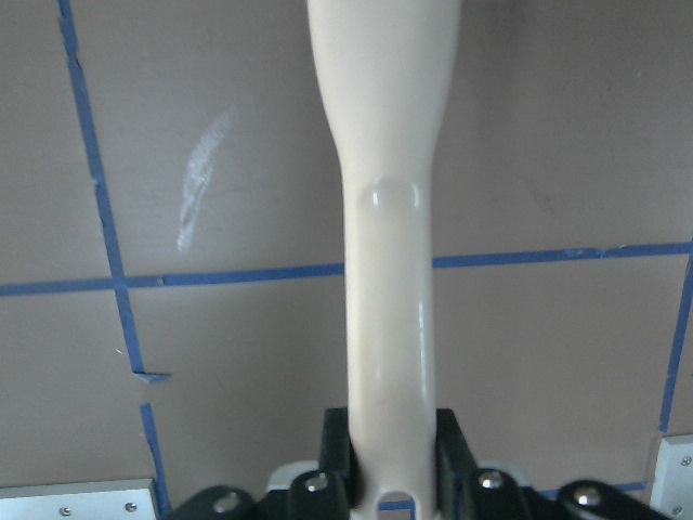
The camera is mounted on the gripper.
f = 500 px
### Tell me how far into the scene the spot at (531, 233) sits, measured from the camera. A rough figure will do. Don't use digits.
Forty-two centimetres.

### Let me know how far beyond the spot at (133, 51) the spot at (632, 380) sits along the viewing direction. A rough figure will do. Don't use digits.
Eleven centimetres.

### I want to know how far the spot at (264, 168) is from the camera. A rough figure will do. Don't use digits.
Thirty-nine centimetres.

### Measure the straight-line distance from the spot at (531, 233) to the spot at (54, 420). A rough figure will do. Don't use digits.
Forty-five centimetres.

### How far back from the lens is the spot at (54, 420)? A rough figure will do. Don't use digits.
Forty-five centimetres.

